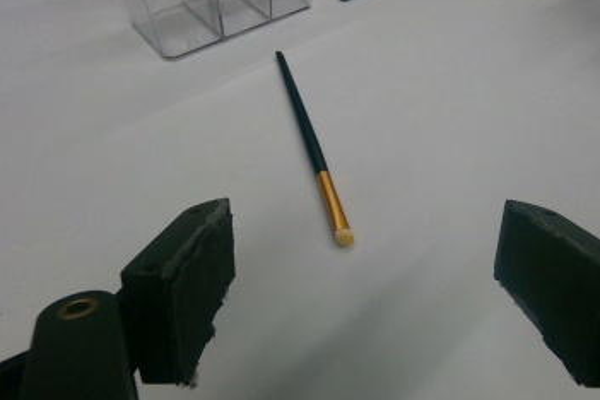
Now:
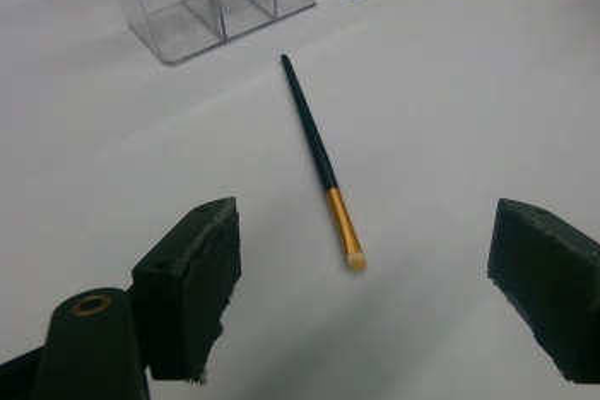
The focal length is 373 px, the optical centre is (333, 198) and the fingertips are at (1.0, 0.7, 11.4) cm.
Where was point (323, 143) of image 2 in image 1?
[315, 132]
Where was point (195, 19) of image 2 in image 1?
[195, 19]
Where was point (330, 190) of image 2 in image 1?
[320, 173]
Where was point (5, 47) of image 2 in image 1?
[11, 43]
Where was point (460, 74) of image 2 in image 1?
[449, 72]
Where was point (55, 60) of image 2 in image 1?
[59, 55]
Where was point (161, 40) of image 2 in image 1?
[162, 37]
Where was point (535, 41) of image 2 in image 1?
[521, 42]
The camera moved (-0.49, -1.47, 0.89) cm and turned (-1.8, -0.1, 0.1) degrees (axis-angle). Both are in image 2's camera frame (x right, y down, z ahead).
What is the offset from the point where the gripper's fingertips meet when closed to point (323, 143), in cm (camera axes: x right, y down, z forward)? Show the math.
Match in image 1: (315, 132)
Lens distortion: small
Corrected for the turn = (315, 132) rotated by (1.8, 0.1, -0.1) degrees = (315, 120)
Parallax in y = 120 - 143 = -23 px
Pixels from centre = 120 - 198 = -78 px
Depth = (focal length * move down - pixels from centre * move ahead) / parallax = (373 * (-1.47) - (-78) * 0.89) / (-23) = (-548.31 - (-69.42)) / (-23) = -478.89 / (-23) = 20.8 cm
Right of the camera = (x - centre x) * depth / focal length = (323 - 333) * 20.8 / 373 = -0.6 cm
Down from the camera = (y - centre y) * depth / focal length = (143 - 198) * 20.8 / 373 = -3.1 cm
Offset = (right, down, depth) - fingertips = (-0.6, -3.1, 20.8) - (1.0, 0.7, 11.4) = (-1.6, -3.8, 9.4) cm
Between the fingers? no
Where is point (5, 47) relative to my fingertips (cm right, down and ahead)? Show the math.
Match in image 1: (11, 43)
Lens distortion: small
Corrected for the turn = (11, 43) rotated by (1.8, 0.1, -0.1) degrees = (7, 30)
Parallax in y = 30 - 47 = -17 px
Pixels from centre = 30 - 198 = -168 px
Depth = (focal length * move down - pixels from centre * move ahead) / parallax = (373 * (-1.47) - (-168) * 0.89) / (-17) = (-548.31 - (-149.52)) / (-17) = -398.79 / (-17) = 23.5 cm
Right of the camera ≈ -20.9 cm
Down from the camera ≈ -9.6 cm
Offset = (right, down, depth) - fingertips = (-20.9, -9.6, 23.5) - (1.0, 0.7, 11.4) = (-21.9, -10.3, 12.1) cm
Between the fingers? no
